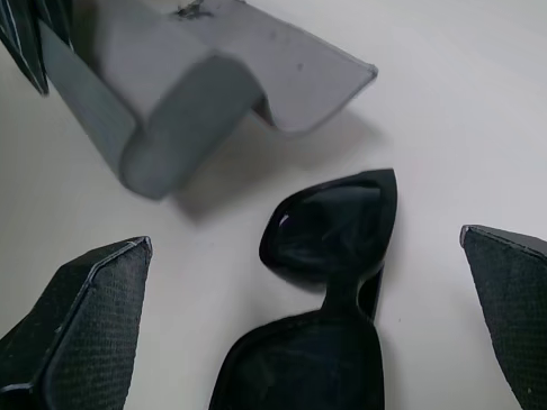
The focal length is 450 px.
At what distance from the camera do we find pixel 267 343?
0.443ft

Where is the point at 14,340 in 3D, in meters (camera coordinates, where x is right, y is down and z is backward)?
(-0.036, 0.019, -0.059)

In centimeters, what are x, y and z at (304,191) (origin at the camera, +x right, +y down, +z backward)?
(1.3, -0.6, -19.1)

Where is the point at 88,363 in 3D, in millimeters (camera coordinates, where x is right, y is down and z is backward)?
(-28, 24, -66)

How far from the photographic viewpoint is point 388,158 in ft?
0.747

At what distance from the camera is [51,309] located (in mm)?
64

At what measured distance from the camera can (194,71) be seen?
14.4cm

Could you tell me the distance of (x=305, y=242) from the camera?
0.165m

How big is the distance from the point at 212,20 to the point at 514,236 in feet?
0.784

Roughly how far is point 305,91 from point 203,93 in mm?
66

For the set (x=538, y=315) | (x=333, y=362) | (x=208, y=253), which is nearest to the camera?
(x=538, y=315)

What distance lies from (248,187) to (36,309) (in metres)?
0.144

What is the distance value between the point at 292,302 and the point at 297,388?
44mm

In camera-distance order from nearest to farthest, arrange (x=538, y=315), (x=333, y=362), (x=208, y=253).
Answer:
(x=538, y=315) → (x=333, y=362) → (x=208, y=253)

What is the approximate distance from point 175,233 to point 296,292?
0.184 feet

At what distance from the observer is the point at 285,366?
130 mm

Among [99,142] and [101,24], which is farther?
[101,24]

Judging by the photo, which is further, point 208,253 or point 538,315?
point 208,253

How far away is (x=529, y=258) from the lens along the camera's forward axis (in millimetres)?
77

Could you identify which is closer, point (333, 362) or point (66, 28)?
point (333, 362)

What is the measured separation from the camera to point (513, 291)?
82 millimetres

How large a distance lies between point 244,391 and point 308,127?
109 millimetres

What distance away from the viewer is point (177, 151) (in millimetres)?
157
